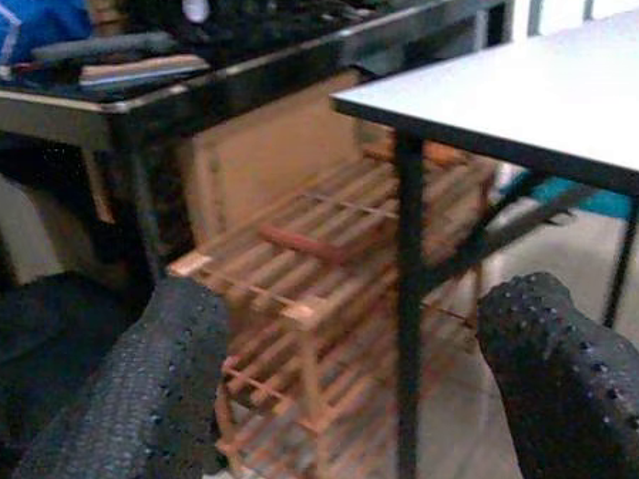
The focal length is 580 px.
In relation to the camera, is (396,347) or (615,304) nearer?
(396,347)

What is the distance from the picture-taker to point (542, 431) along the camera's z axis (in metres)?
0.079

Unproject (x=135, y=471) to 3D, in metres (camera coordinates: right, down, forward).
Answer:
(-0.020, 0.025, 0.060)

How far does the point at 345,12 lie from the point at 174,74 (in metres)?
0.402

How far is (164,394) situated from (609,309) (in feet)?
3.679

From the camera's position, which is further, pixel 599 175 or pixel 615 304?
pixel 615 304

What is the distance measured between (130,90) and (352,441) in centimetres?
66.7

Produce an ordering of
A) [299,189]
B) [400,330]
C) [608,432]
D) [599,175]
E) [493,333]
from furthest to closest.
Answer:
[299,189] > [400,330] > [599,175] > [493,333] > [608,432]

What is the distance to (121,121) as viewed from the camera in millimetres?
692

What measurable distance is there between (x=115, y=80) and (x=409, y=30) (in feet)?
2.117

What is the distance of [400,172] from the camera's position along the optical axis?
603 mm

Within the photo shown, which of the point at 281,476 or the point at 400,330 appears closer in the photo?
the point at 400,330

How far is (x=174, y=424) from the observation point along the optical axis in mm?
69

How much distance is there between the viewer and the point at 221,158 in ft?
2.829

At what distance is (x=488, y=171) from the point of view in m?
0.969

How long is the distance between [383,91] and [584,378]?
57.2cm

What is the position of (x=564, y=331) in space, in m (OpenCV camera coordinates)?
(0.035, 0.013, 0.081)

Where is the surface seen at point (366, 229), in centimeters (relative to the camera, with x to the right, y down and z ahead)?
(6.7, -1.5, 83.9)

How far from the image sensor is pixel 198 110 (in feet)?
2.562

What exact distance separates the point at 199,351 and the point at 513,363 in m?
0.049

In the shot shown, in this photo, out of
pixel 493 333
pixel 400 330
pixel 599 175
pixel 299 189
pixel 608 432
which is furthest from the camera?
pixel 299 189

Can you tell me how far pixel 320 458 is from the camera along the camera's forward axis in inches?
31.06

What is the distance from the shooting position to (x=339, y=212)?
2.986 feet
